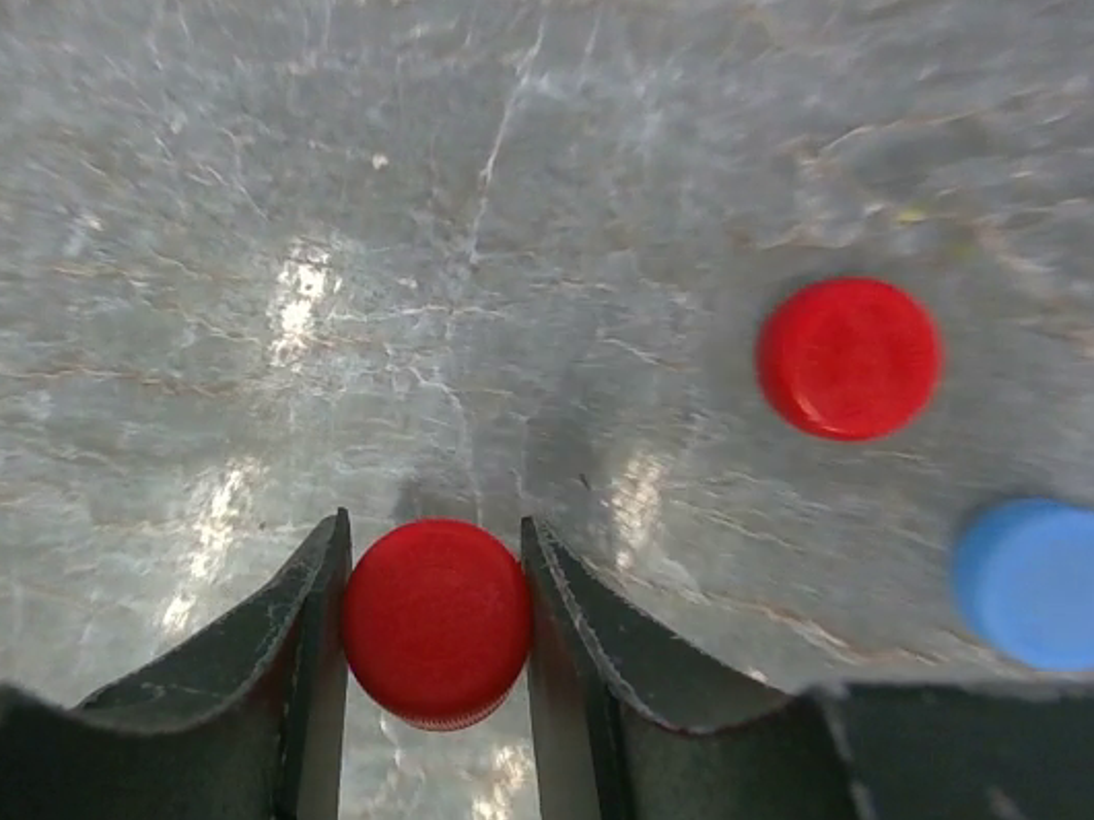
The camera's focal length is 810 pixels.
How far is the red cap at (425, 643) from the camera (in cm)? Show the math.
True size: about 3.2 cm
Opposite edges: (392, 711), (482, 530)
Size in the image = sqrt((482 - 392)^2 + (711 - 530)^2) = 202 px
Distance = focal length * true size / size in the image = 810 * 3.2 / 202 = 12.8 cm
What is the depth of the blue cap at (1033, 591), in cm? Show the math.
True size: about 3.3 cm
Opposite edges: (1033, 499), (1033, 666)
Size in the image = 666 - 499 = 167 px
Distance = focal length * true size / size in the image = 810 * 3.3 / 167 = 16.0 cm
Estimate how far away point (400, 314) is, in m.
0.17
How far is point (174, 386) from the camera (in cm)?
17.6
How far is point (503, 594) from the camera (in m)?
0.13
